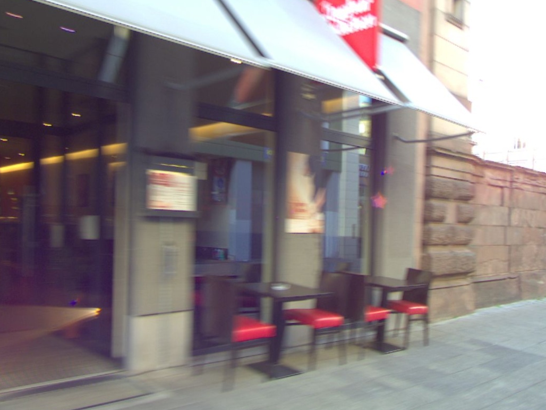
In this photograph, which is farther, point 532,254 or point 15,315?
point 532,254

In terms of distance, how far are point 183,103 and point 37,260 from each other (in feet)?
8.94

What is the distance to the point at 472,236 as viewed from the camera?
343 inches

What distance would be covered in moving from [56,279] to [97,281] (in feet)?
1.98

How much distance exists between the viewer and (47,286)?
5.76 meters

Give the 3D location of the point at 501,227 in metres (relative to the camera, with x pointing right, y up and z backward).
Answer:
(4.07, -0.40, -9.81)

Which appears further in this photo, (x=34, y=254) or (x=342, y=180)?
(x=342, y=180)

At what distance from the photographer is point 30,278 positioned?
5.81m

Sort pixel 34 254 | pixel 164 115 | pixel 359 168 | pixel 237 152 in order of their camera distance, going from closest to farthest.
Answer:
pixel 164 115 < pixel 34 254 < pixel 359 168 < pixel 237 152

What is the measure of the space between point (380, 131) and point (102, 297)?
399 cm

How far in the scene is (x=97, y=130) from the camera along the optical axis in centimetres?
537

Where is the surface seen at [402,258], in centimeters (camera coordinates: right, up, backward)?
(170, -69, -712)

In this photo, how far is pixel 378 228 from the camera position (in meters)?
6.99

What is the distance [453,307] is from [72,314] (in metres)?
5.58

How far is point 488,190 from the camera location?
9.43 m

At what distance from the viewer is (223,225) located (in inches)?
383

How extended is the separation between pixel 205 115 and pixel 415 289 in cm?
343

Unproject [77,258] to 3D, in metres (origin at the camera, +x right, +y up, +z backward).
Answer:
(-2.13, -0.55, -5.56)

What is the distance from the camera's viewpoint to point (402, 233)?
7.13 metres

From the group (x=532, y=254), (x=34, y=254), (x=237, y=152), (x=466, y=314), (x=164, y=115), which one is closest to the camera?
(x=164, y=115)

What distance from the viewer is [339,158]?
7.85 metres

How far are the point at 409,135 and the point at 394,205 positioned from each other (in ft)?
3.14

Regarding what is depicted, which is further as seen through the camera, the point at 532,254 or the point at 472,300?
the point at 532,254
